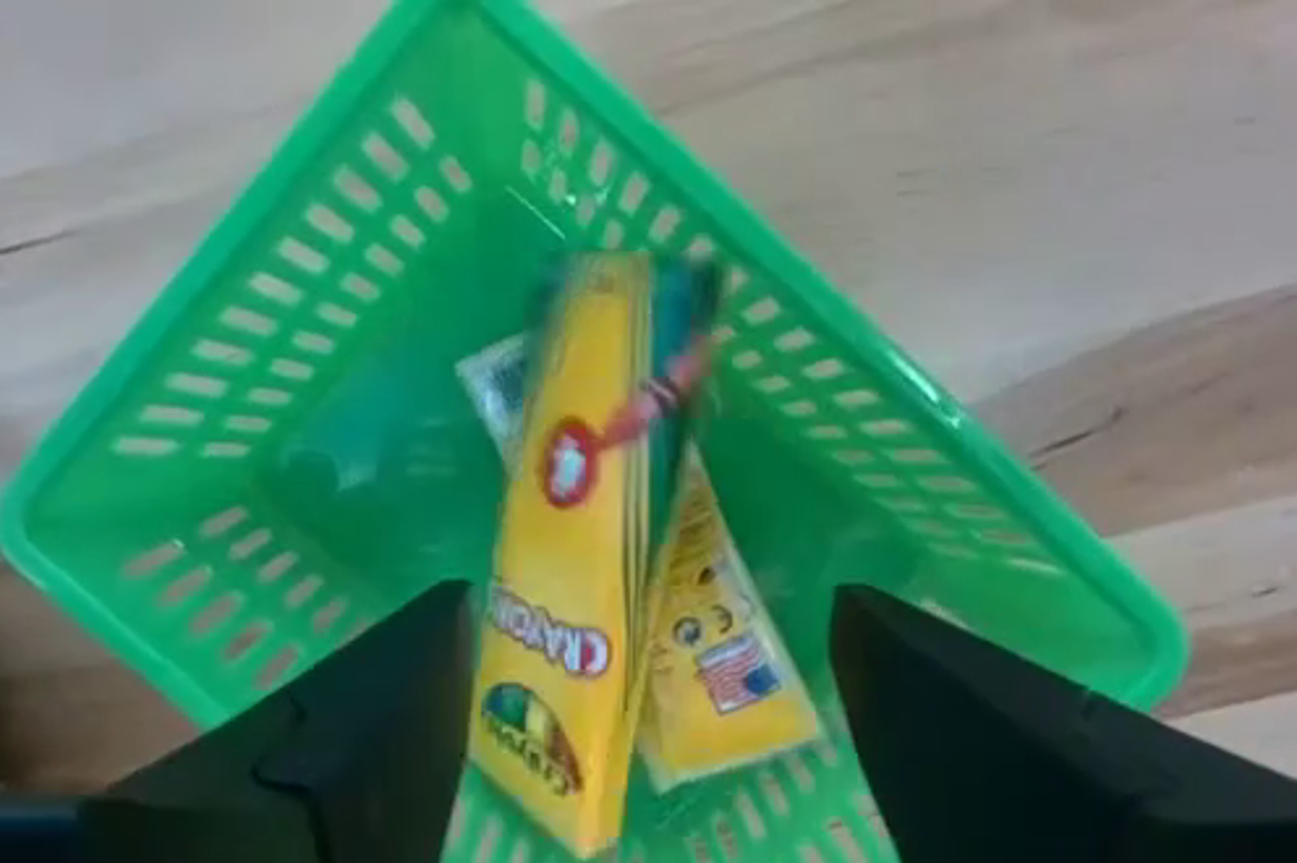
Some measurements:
[request] What's the physical length of the yellow crayon pack located at (592, 485) (m)?
[reply] Estimated 0.092 metres.
[request] Which is nearer to us in this shot, the yellow crayon pack located at (592, 485) or the green basket?
[reply] The yellow crayon pack is the nearer one.
[request] Any idea how far the green basket located at (254, 492) is from the yellow crayon pack located at (592, 485) (m)?
[reply] Just about 0.086 metres.
